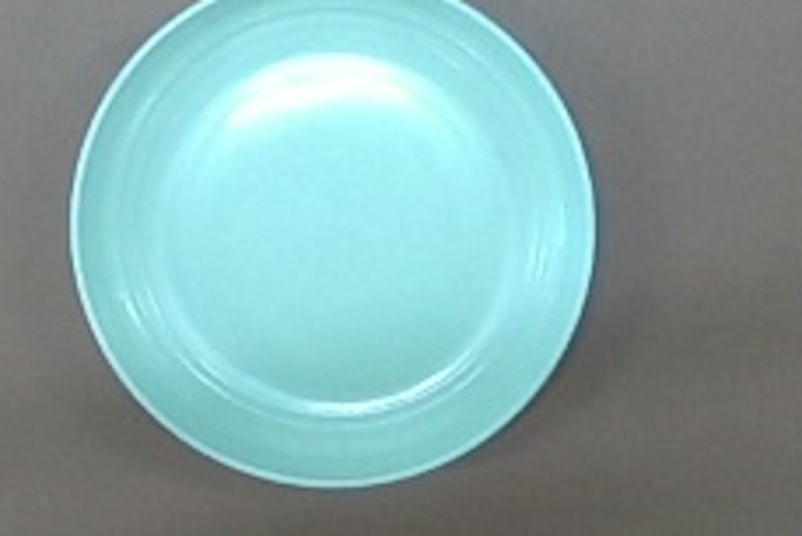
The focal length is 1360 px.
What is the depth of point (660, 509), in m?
0.543
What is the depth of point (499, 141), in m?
0.520
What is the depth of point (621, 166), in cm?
53.2
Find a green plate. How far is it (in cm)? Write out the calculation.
Location: (330, 201)
Endpoints: (71, 227), (593, 227)
Span in the image = 593 − 71 = 522 px
Physical span ≈ 19.8 cm
Depth = focal length × physical span ÷ span in the image = 1360 × 19.8 ÷ 522 = 51.6 cm
